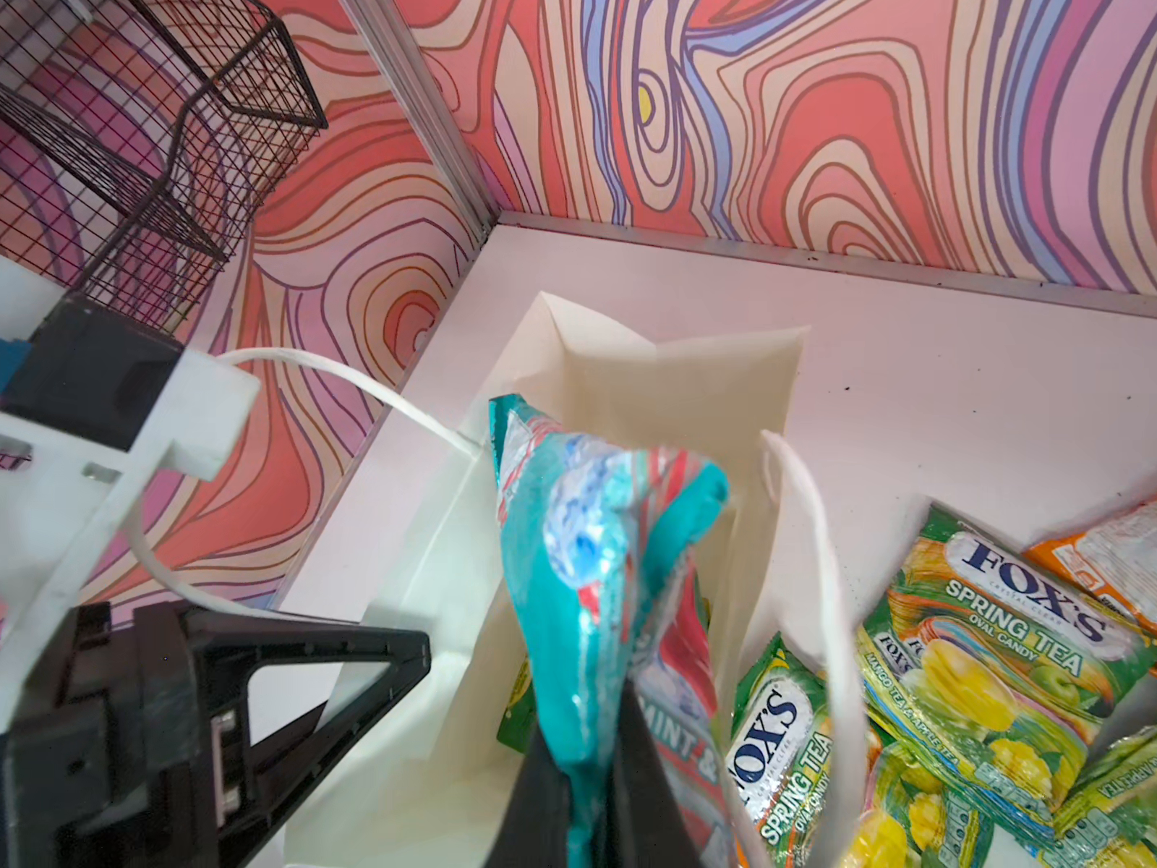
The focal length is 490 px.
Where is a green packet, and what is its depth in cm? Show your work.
Pixel: (1002, 664)
Edge pixels: (933, 770), (1050, 577)
Apparent size = √((1050 - 933)² + (770 - 577)²) = 226 px
Real size ≈ 13.9 cm
Depth = focal length × real size / apparent size = 490 × 13.9 / 226 = 30.1 cm
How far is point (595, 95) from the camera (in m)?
0.491
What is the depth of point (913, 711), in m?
0.308
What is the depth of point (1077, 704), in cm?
28.2
